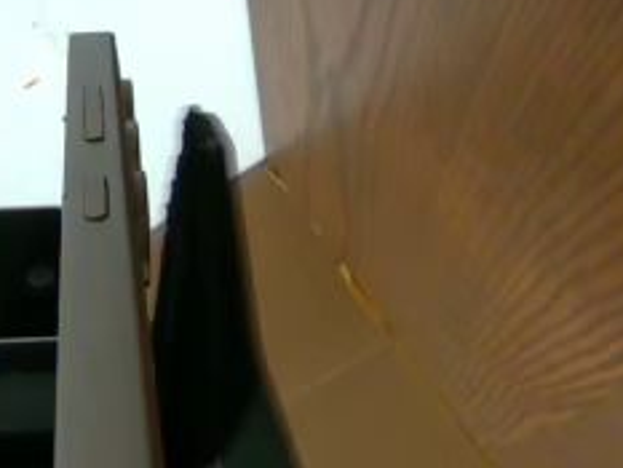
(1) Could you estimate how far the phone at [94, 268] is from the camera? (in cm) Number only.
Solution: 10.2
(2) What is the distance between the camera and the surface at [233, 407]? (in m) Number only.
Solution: 0.136
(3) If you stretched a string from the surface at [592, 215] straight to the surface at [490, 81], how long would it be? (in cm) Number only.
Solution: 7.0
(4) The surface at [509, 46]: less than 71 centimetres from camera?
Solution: Yes.
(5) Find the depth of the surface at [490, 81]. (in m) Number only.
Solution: 0.405
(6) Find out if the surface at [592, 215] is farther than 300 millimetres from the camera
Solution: Yes.
